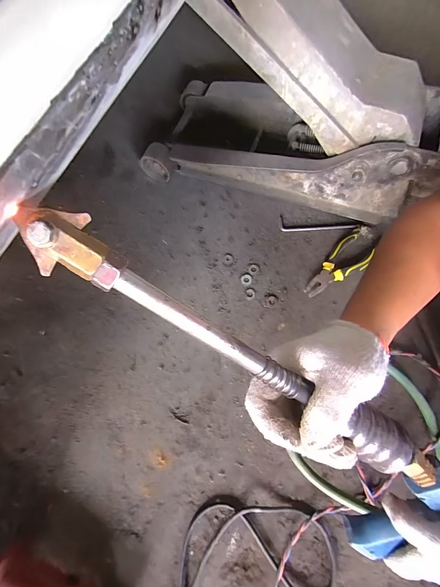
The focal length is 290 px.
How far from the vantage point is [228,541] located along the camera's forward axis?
448 millimetres

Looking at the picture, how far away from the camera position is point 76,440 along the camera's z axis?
512 millimetres

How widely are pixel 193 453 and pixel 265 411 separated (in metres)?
0.339

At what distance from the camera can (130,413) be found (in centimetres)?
52.7

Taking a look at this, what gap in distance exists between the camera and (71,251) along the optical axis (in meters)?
0.164

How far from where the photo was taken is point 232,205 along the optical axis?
0.687m

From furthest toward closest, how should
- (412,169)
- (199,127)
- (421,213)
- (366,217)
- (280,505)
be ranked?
(199,127)
(366,217)
(412,169)
(280,505)
(421,213)

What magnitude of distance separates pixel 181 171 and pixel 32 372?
0.555 m

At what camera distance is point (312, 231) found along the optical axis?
2.117ft

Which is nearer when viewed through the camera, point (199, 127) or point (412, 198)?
point (412, 198)

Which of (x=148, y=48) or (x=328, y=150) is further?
(x=328, y=150)

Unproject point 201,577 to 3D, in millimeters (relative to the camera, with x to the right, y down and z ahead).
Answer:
(-29, 428, 432)

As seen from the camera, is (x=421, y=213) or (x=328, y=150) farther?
(x=328, y=150)

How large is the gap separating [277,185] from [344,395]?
0.557 meters

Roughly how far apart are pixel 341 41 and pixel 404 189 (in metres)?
0.272

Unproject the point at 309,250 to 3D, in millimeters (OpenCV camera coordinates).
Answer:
(197, -94, 633)

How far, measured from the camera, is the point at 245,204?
68.5 centimetres

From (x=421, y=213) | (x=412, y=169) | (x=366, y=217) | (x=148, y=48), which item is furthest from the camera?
(x=366, y=217)

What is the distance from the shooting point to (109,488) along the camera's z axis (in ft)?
1.593

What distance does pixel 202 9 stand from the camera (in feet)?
1.427

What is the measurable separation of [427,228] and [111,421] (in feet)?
1.840

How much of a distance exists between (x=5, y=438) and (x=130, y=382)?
0.239 metres

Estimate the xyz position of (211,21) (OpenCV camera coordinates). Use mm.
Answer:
(-14, -422, 446)
